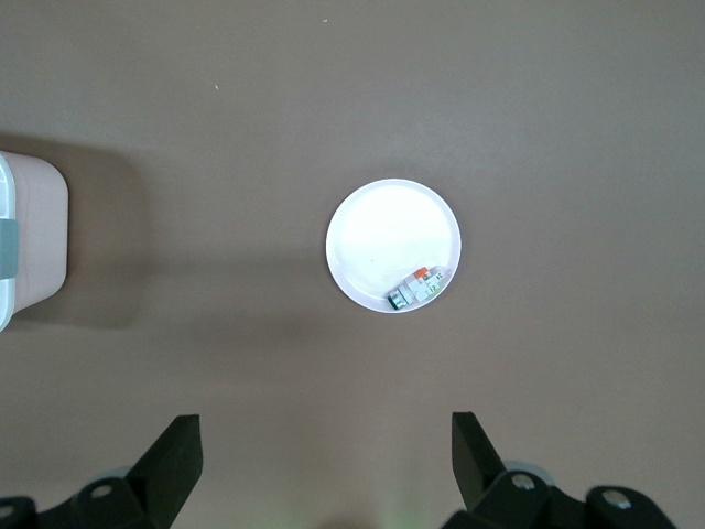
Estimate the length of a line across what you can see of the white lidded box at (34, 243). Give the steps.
Physical size ≈ 18.5 cm
Edges: (34, 158), (34, 303)
Size in the image = 303 - 158 = 145 px
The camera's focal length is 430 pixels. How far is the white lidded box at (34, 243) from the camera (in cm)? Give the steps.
Depth = focal length * physical size / size in the image = 430 * 18.5 / 145 = 54.9 cm
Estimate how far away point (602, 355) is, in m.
0.626
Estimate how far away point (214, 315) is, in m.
0.620
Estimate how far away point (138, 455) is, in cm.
65.5
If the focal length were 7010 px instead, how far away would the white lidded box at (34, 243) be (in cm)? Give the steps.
Depth = focal length * physical size / size in the image = 7010 * 18.5 / 145 = 894.4 cm
